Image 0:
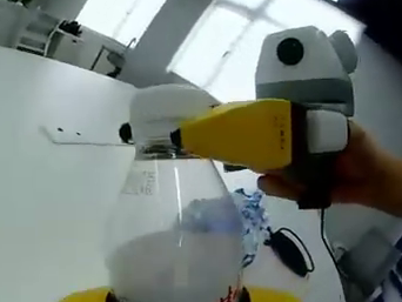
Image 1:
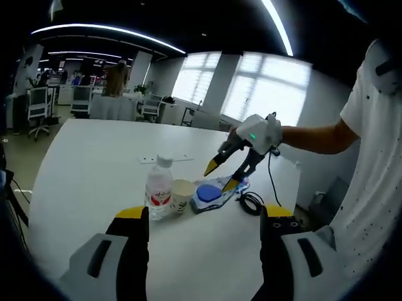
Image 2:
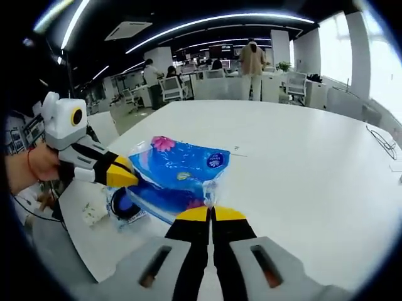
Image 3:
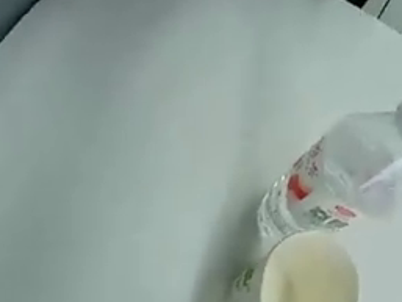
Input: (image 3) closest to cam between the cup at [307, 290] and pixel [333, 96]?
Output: The cup at [307, 290].
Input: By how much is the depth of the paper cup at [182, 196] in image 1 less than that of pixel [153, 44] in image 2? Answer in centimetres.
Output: 366.4 cm.
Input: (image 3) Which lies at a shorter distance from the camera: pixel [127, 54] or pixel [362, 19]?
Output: Pixel [127, 54].
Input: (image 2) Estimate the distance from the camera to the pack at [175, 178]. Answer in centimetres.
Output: 15.0 cm.
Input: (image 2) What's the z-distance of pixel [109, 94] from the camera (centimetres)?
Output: 408.5 cm.
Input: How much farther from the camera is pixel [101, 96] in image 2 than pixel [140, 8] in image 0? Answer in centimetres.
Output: 59.0 cm.
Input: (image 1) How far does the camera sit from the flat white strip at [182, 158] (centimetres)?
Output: 66.2 cm.
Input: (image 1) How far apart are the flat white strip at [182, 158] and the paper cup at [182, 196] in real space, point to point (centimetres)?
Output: 37.3 cm.
